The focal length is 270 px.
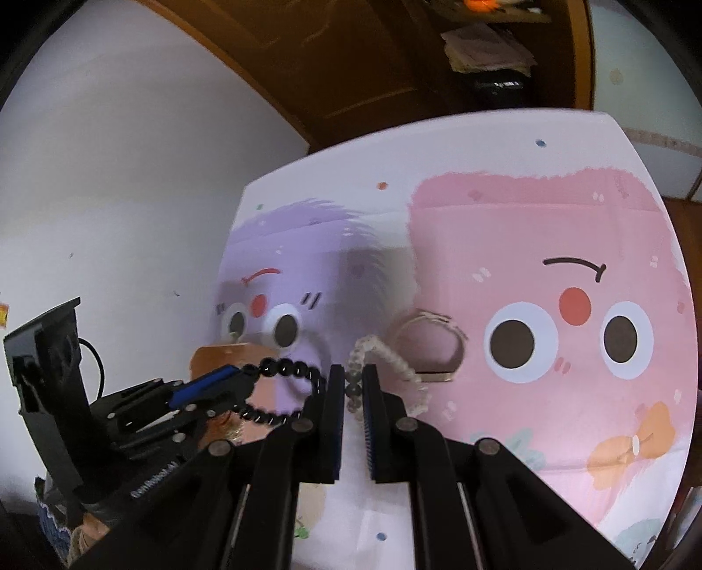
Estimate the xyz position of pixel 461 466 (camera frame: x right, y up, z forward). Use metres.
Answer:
(0.032, -0.048, 0.063)

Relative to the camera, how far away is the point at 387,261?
27.1 centimetres

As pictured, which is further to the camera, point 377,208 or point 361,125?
point 361,125

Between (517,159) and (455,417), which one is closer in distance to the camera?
(455,417)

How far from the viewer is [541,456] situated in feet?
0.489

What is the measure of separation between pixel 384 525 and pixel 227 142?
1.269m

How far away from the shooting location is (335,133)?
52.14 inches

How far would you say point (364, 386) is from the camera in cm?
10.2

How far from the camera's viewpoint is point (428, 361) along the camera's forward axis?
0.223m

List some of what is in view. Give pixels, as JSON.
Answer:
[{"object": "pale bead bracelet", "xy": [395, 364]}, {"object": "black bracelet", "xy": [285, 368]}, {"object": "white wall", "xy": [110, 176]}]

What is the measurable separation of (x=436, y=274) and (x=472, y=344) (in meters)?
0.074

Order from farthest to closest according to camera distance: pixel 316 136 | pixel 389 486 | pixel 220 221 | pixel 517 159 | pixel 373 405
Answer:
pixel 316 136, pixel 220 221, pixel 517 159, pixel 389 486, pixel 373 405

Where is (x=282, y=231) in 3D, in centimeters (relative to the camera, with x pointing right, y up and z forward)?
(-10.0, 10.1, 36.8)

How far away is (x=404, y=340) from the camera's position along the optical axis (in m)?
0.240

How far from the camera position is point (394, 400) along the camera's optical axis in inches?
3.72

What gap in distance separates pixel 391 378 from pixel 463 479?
0.172 metres

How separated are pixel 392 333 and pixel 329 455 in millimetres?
185

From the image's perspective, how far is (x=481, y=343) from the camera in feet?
0.673
